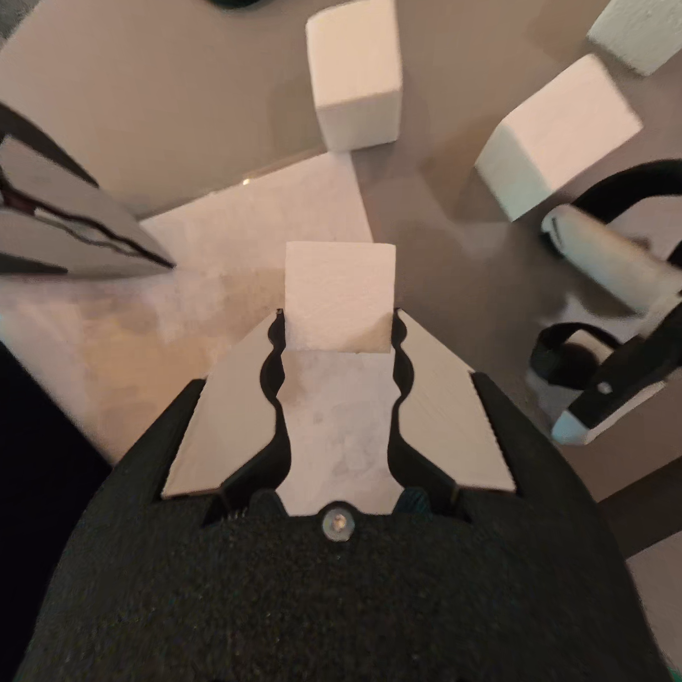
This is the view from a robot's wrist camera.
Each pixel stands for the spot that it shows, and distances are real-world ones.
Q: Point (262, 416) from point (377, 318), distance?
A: about 7.3cm
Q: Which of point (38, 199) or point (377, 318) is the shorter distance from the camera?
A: point (377, 318)
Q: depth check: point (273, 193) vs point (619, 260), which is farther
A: point (273, 193)
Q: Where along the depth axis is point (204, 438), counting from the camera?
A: about 7.1cm
